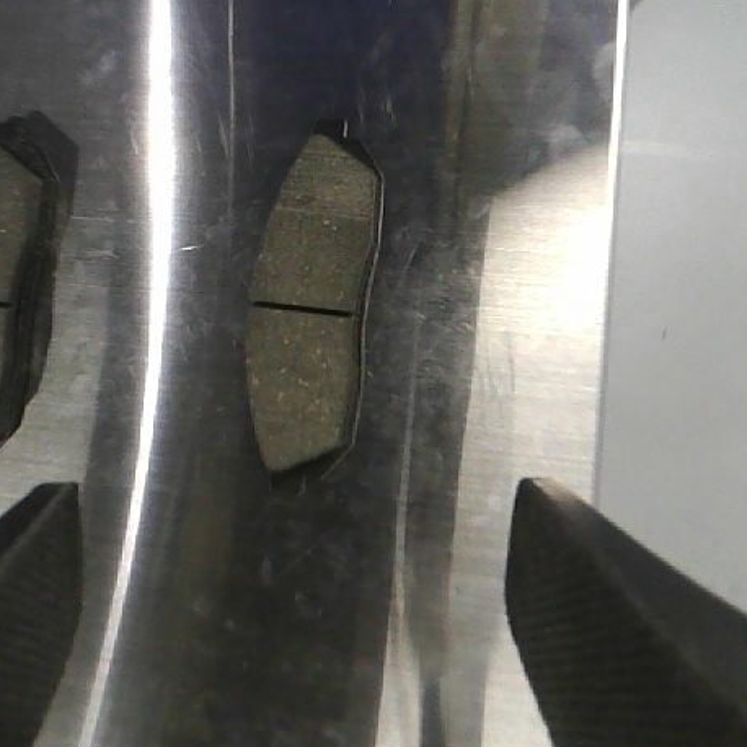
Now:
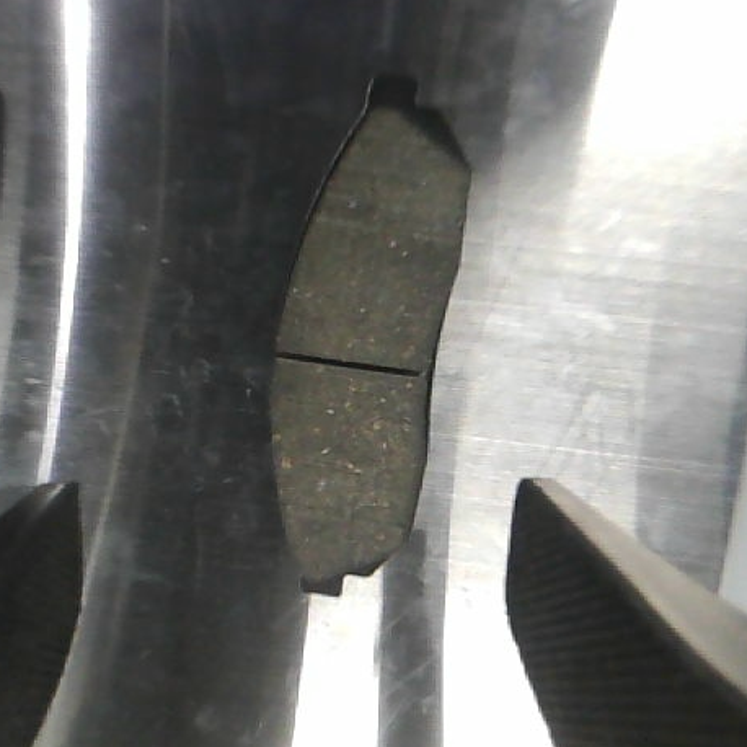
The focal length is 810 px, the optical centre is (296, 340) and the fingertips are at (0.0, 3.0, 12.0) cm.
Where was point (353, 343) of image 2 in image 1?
[301, 291]
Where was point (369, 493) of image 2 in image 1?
[314, 401]
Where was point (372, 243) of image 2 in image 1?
[312, 222]
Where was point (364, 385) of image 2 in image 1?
[309, 321]
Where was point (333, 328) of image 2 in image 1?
[287, 282]
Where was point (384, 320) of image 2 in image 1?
[321, 275]
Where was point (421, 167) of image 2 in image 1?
[343, 170]
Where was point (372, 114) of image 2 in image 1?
[310, 139]
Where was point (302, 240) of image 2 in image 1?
[266, 224]
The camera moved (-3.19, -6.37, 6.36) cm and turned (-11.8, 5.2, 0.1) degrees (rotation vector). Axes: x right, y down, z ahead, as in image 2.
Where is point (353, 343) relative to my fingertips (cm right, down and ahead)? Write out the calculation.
Match in image 1: (301, 291)
Lens distortion: small
Without the rotation = (301, 291) rotated by (11.8, -5.2, -0.1) degrees = (226, 118)
Disparity in y = 118 - 343 = -225 px
Pixels from centre = 118 - 340 = -222 px
Depth = (focal length · move down - pixels from centre · move ahead) / disparity = (810 · (-6.37) - (-222) · 6.36) / (-225) = (-5159.7 - (-1411.92)) / (-225) = -3747.78 / (-225) = 16.7 cm
Right of the camera = (x - centre x) · depth / focal length = (353 - 296) · 16.7 / 810 = 1.2 cm
Down from the camera = (y - centre y) · depth / focal length = (343 - 340) · 16.7 / 810 = 0.1 cm
From the fingertips = (right, down, depth) - fingertips = (1.2, 0.1, 16.7) - (0.0, 3.0, 12.0) = (1.2, -2.9, 4.7) cm
Would the fingertips close on that exact spot? no
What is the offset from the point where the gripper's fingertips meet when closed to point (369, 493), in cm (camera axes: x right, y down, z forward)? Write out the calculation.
Match in image 1: (314, 401)
Lens distortion: small
Without the rotation = (314, 401) rotated by (11.8, -5.2, -0.1) degrees = (240, 233)
Disparity in y = 233 - 493 = -260 px
Pixels from centre = 233 - 340 = -107 px
Depth = (focal length · move down - pixels from centre · move ahead) / disparity = (810 · (-6.37) - (-107) · 6.36) / (-260) = (-5159.7 - (-680.52)) / (-260) = -4479.18 / (-260) = 17.2 cm
Right of the camera = (x - centre x) · depth / focal length = (369 - 296) · 17.2 / 810 = 1.6 cm
Down from the camera = (y - centre y) · depth / focal length = (493 - 340) · 17.2 / 810 = 3.2 cm
From the fingertips = (right, down, depth) - fingertips = (1.6, 3.2, 17.2) - (0.0, 3.0, 12.0) = (1.6, 0.2, 5.2) cm
Would the fingertips close on that exact spot? no
